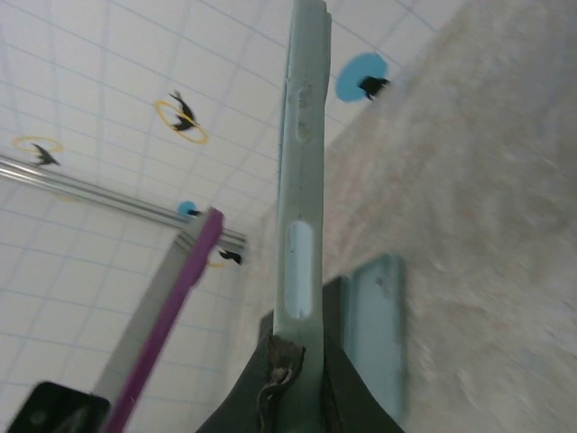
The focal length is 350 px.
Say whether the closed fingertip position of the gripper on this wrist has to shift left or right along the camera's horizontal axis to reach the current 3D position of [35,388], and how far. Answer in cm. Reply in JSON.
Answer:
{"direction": "left", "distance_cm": 16.3}

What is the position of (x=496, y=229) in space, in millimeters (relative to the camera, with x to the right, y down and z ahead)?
(149, 9, 255)

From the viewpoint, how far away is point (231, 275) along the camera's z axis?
36.24 inches

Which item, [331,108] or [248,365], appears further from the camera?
[331,108]

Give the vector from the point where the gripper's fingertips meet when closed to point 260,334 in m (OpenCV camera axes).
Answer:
(-0.055, 0.160, 0.491)

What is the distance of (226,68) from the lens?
516mm

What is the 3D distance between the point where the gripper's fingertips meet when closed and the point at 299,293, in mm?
26

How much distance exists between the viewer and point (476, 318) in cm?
24.6

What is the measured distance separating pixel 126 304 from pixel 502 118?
30.67 inches

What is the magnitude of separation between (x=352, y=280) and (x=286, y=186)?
0.327 m

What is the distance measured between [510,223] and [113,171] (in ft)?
2.507

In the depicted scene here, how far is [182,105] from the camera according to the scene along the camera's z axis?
58.8 centimetres

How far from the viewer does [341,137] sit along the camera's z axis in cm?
56.9

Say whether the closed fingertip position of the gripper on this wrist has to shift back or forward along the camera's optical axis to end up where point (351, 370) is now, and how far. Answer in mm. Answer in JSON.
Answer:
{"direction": "back", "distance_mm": 26}

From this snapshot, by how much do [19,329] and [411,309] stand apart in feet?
2.428

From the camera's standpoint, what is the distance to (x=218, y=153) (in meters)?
0.684

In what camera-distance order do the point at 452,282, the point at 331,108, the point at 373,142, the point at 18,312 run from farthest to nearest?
the point at 18,312
the point at 331,108
the point at 373,142
the point at 452,282

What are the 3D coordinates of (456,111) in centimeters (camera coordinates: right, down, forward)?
(15.8, -10.1, 33.5)

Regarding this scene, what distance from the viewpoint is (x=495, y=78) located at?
304 mm

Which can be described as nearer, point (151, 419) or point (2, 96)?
point (2, 96)

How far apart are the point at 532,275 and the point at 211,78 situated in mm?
484

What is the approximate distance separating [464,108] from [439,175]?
0.066m

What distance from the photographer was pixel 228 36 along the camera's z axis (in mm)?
472

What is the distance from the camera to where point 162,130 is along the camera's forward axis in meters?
0.643

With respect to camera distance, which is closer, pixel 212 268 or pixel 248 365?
pixel 248 365

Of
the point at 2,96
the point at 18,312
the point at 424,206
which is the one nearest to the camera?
the point at 424,206

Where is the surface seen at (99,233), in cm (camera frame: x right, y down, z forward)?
(-44.6, 3.7, 81.3)
